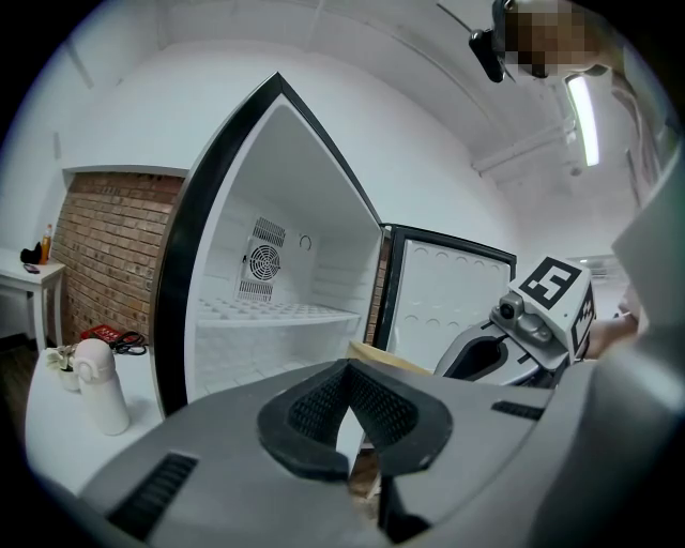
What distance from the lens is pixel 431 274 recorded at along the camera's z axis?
0.392m

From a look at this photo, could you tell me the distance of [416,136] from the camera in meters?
1.073

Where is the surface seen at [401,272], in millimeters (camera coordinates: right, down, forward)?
(147, -6, 396)

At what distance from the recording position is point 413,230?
1.318 ft

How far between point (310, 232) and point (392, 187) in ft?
2.475

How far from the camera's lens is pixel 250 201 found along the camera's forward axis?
0.305 metres

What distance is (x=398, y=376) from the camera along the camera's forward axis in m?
0.078

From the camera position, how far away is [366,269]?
427 mm

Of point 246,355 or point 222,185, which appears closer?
point 222,185

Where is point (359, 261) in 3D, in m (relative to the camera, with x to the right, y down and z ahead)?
(0.042, -0.036, 0.440)

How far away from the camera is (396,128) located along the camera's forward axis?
987mm

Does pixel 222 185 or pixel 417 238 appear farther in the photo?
pixel 417 238

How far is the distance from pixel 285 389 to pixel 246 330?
34.0 centimetres

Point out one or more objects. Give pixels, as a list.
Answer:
- container [375, 355]

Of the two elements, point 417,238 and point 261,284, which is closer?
point 261,284

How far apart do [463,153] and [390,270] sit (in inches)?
85.86

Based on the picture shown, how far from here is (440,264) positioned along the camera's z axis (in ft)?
1.289

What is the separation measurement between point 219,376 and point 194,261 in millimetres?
311
